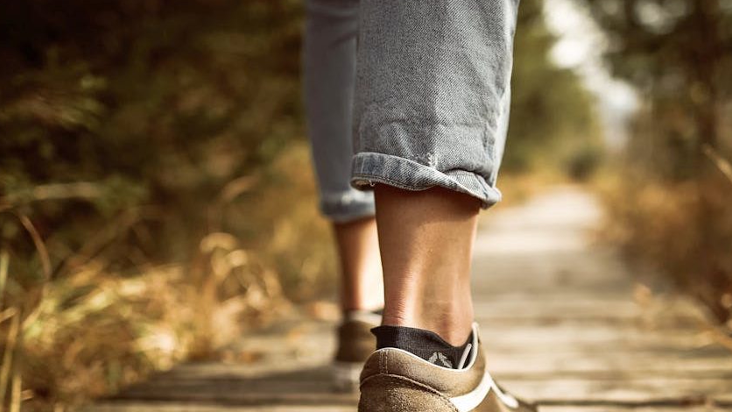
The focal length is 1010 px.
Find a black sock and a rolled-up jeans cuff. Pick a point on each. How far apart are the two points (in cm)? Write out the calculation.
Black sock: at (421, 344), depth ≈ 73.7 cm
Rolled-up jeans cuff: at (418, 176), depth ≈ 69.0 cm
Gap in the image plane ≈ 11.5 cm
Depth gap = 73.7 − 69.0 = 4.7 cm
Straight-line distance = √(gap in the image plane² + depth gap²) = √(11.5² + 4.7²) = 12.4 cm
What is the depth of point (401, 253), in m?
0.722
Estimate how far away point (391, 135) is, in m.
0.698
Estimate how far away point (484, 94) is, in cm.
71.6
